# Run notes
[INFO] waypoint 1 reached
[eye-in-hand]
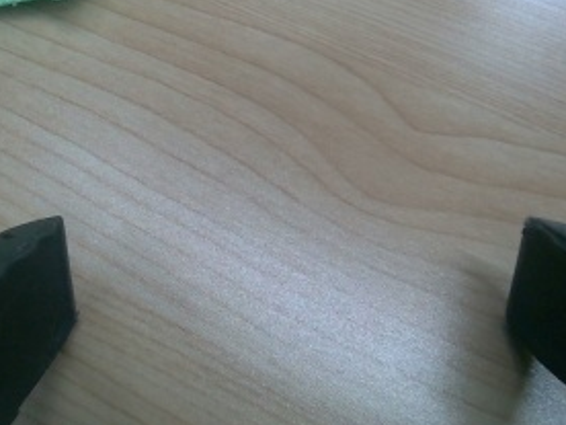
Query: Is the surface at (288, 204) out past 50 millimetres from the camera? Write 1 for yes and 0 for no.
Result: 1
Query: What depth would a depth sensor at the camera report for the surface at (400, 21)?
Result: Roughly 138 millimetres.
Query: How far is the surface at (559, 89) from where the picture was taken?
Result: 130 millimetres from the camera.
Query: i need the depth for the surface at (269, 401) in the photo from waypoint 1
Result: I'd say 90 millimetres.
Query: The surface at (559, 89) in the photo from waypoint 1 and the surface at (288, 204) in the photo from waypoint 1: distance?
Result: Around 86 millimetres, point to point.
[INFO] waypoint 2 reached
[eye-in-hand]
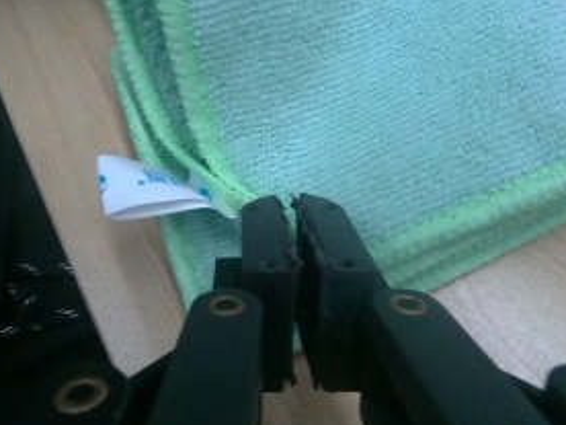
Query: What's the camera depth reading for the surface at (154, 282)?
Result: Maybe 128 millimetres.
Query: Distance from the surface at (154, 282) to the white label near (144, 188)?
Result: 38 millimetres
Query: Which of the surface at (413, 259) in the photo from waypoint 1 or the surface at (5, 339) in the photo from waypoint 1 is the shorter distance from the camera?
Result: That's the surface at (5, 339) in the photo from waypoint 1.
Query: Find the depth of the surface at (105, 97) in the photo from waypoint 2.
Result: The depth is 163 millimetres.
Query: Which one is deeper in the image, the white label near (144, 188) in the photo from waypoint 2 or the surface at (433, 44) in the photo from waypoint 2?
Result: The surface at (433, 44) in the photo from waypoint 2 is the farther one.
